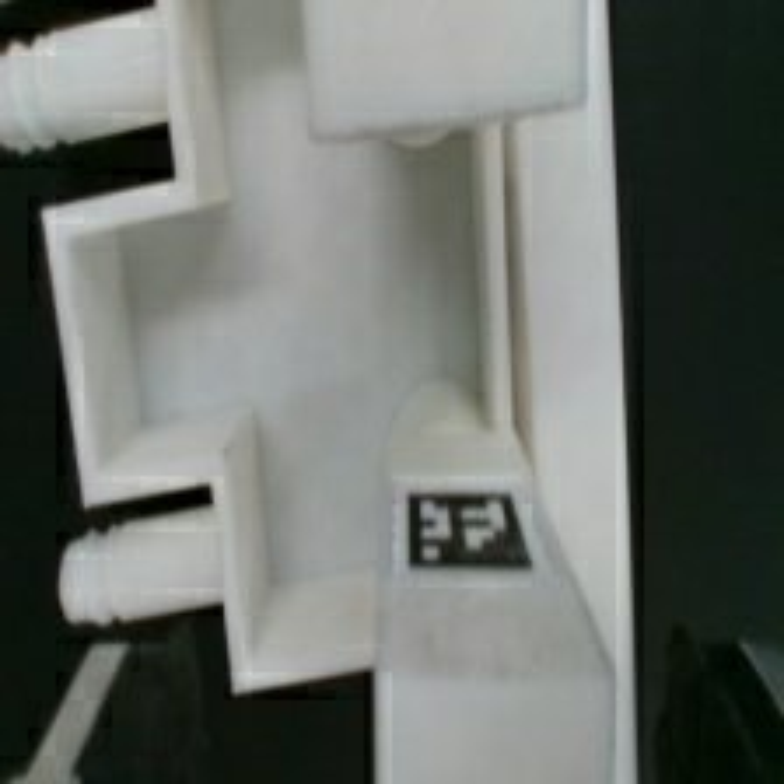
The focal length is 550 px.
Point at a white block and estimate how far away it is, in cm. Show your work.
Pixel: (379, 68)
Endpoints: (309, 68), (582, 68)
Size in the image = 582 - 309 = 273 px
Physical size ≈ 3.0 cm
Distance = focal length * physical size / size in the image = 550 * 3.0 / 273 = 6.0 cm
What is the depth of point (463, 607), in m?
0.08
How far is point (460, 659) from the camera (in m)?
0.08
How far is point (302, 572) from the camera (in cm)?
16.3
